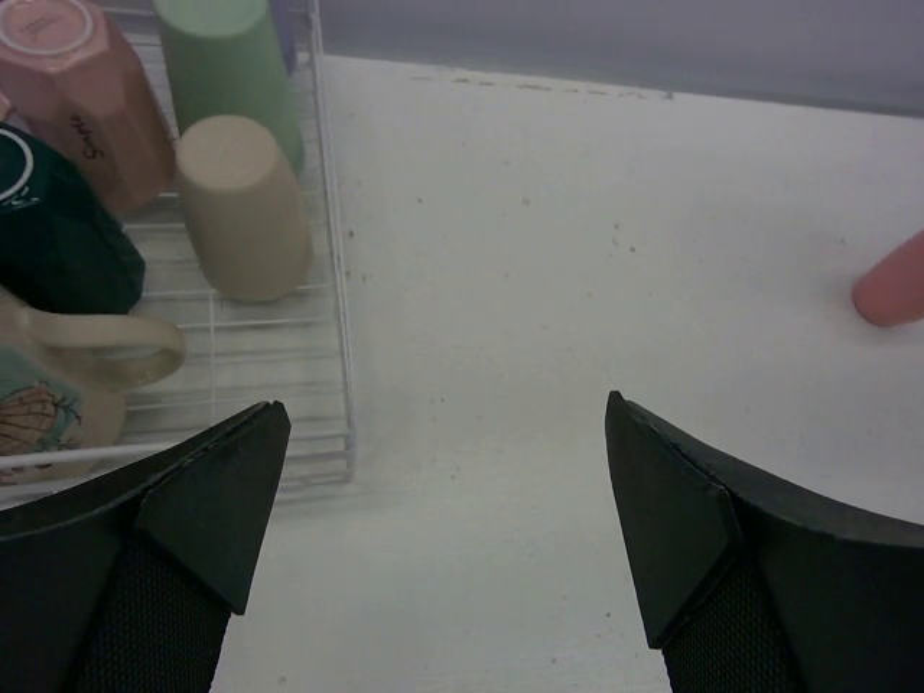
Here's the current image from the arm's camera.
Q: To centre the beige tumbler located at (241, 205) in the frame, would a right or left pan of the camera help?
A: left
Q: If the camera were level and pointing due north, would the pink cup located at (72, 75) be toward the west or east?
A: west
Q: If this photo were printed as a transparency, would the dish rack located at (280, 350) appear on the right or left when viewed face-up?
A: left
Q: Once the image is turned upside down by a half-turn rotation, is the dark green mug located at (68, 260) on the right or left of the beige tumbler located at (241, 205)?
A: right
